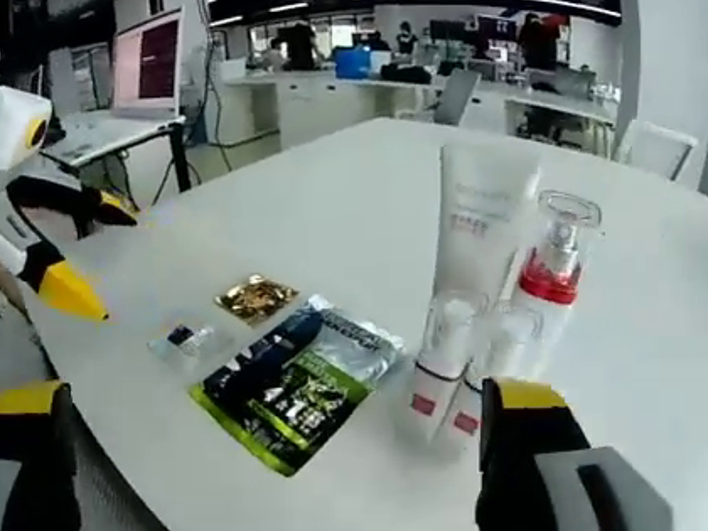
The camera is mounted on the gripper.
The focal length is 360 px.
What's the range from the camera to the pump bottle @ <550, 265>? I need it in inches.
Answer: 7 in
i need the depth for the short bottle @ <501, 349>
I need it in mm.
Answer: 161 mm
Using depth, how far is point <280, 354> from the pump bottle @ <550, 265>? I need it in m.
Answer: 0.22 m
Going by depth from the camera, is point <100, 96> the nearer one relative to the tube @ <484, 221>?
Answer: No
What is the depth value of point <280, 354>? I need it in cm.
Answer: 30 cm
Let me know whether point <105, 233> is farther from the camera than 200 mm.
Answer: Yes
